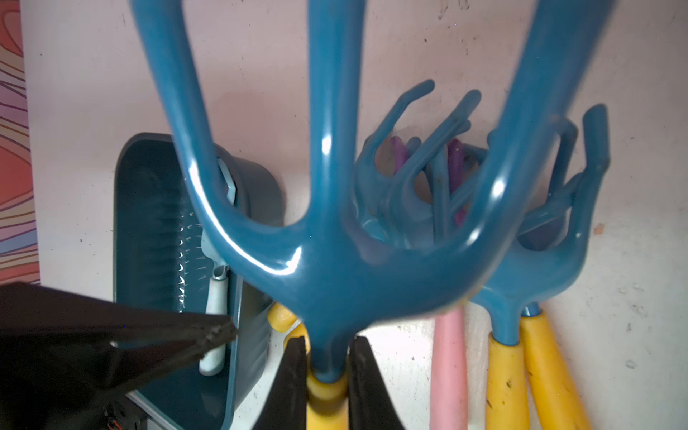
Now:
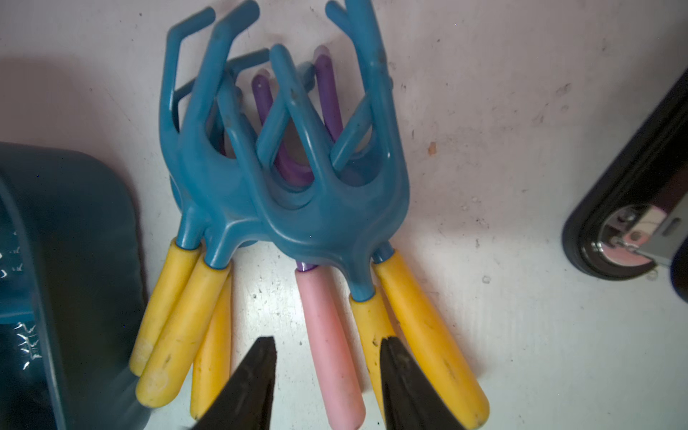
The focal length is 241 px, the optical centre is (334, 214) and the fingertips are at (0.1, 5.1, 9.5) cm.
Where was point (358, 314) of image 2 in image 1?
[498, 354]
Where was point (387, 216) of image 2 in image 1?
[554, 282]
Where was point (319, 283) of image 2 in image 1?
[458, 316]
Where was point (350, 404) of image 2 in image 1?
[460, 428]
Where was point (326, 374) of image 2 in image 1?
[444, 395]
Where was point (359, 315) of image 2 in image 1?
[500, 356]
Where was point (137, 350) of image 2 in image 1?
[277, 311]
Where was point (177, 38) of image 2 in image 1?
[405, 101]
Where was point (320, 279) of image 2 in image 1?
[459, 313]
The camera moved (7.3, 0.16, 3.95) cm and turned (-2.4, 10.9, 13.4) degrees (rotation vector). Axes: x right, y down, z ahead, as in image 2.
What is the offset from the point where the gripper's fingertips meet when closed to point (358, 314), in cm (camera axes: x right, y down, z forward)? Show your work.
Match in image 1: (498, 354)
Lens distortion: small
Without the rotation = (498, 354) rotated by (2.4, -10.9, -13.4) degrees = (458, 295)
Parallax in x = 458 − 358 = 100 px
Pixels from centre = 458 − 334 = 124 px
Depth = (focal length × move right − pixels from centre × move ahead) ÷ parallax = (241 × 7.3 − 124 × 3.95) ÷ 100 = (1759.3 − 489.8) ÷ 100 = 1269.5 ÷ 100 = 12.7 cm
Right of the camera ≈ 1.3 cm
Down from the camera ≈ 4.9 cm
Offset = (right, down, depth) − fingertips = (1.3, 4.9, 12.7) − (0.1, 5.1, 9.5) = (1.2, -0.2, 3.2) cm
Between the fingers? no
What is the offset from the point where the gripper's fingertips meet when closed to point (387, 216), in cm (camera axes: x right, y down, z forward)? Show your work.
Match in image 1: (554, 282)
Lens distortion: small
Without the rotation = (554, 282) rotated by (2.4, -10.9, -13.4) degrees = (488, 223)
Parallax in x = 488 − 387 = 101 px
Pixels from centre = 488 − 334 = 154 px
Depth = (focal length × move right − pixels from centre × move ahead) ÷ parallax = (241 × 7.3 − 154 × 3.95) ÷ 101 = (1759.3 − 608.3) ÷ 101 = 1151 ÷ 101 = 11.4 cm
Right of the camera = (x − centre x) × depth ÷ focal length = (387 − 334) × 11.4 ÷ 241 = 2.5 cm
Down from the camera = (y − centre y) × depth ÷ focal length = (216 − 214) × 11.4 ÷ 241 = 0.1 cm
Offset = (right, down, depth) − fingertips = (2.5, 0.1, 11.4) − (0.1, 5.1, 9.5) = (2.4, -5.0, 1.9) cm
Between the fingers? no
